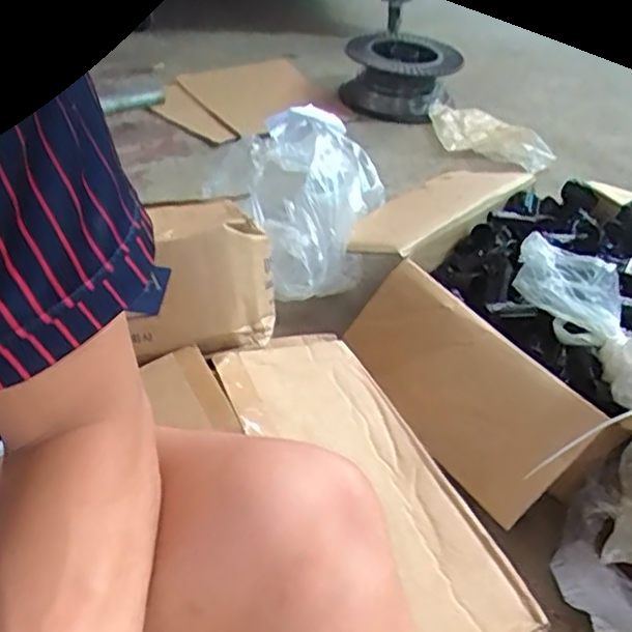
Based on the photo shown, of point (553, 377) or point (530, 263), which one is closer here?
point (553, 377)

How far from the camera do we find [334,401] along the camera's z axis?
57.9cm

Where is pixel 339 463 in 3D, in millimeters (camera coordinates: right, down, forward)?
(13, 83, 366)

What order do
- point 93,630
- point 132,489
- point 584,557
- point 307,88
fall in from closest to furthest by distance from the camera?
point 93,630, point 132,489, point 584,557, point 307,88

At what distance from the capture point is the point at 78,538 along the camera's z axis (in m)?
0.29

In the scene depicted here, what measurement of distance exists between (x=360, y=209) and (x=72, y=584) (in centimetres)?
58.8

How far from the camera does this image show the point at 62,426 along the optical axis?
30.2 centimetres

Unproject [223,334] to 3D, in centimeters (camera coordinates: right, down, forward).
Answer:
(-8.2, 1.6, 58.0)

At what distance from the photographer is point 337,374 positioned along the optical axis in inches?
23.79

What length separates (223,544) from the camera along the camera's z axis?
0.33m

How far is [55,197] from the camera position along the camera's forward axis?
25.0cm

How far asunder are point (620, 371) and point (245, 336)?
33.6 cm

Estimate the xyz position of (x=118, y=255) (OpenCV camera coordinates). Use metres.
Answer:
(-0.086, -0.026, 0.285)

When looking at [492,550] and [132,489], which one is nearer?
[132,489]

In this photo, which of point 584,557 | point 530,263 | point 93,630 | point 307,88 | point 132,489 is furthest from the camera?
point 307,88

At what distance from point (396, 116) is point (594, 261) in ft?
2.99

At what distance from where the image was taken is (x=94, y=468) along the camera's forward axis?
30.4 centimetres

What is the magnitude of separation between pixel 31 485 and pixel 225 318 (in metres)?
0.30

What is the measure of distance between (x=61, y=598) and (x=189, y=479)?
3.46 inches

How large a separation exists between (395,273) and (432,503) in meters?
0.30

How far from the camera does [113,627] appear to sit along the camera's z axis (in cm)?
28.9

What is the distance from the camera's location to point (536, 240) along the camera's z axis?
0.68 metres
